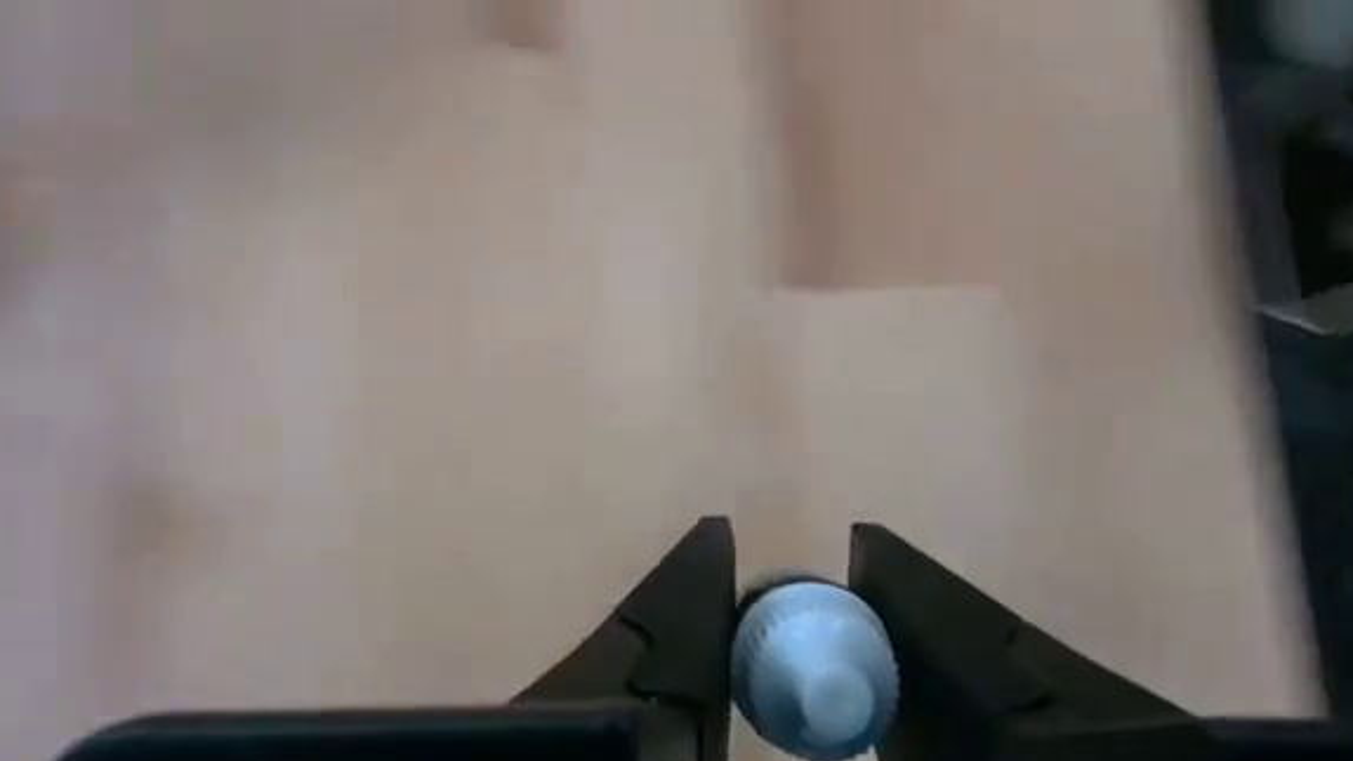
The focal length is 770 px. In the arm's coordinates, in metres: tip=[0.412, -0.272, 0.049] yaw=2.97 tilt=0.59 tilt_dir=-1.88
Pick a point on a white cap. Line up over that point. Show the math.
White cap: pixel (812, 656)
Going straight down, the gripper lands at: (781, 576)
Gap right in the image ≈ -0.006 m, ignoring height (the point only appears right of the landing spot because of the viewpoint)
Gap up in the image ≈ -0.011 m
Image right, in the arm's axes = (cos(yaw), sin(yaw)) = (cos(2.97), sin(2.97)) = (-0.985, 0.171)
Image up, in the arm's axes = (-sin(yaw), cos(yaw)) = (-0.171, -0.985)
Move = gap right × image right + gap up × image up = -0.006 × (-0.985, 0.171) + (-0.011) × (-0.171, -0.985) = (0.008, 0.010) m
Target = tip + move = (0.412, -0.272) + (0.008, 0.010) = (0.420, -0.262) m
Length of the move = √(0.008² + 0.010²) = 0.013 m
Lined up before moving (within 0.02 m)? 0.013 < 0.02, so yes
